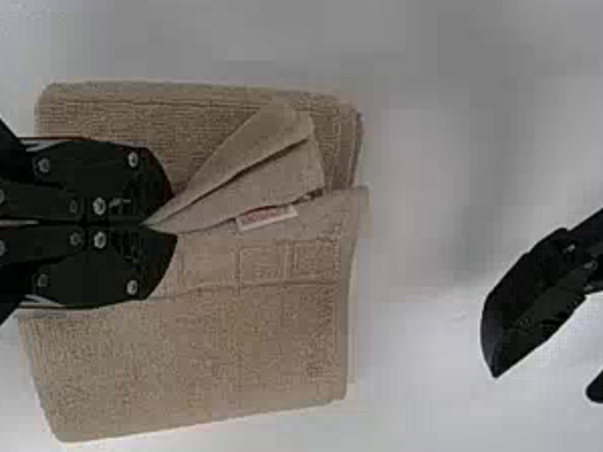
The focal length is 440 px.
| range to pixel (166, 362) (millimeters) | 268 |
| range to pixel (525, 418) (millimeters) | 388 |
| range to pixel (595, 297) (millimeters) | 362 |
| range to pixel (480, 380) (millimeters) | 366 |
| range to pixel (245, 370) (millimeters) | 283 |
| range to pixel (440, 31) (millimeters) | 272 |
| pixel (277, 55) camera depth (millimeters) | 257 |
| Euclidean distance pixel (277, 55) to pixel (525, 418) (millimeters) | 375 |
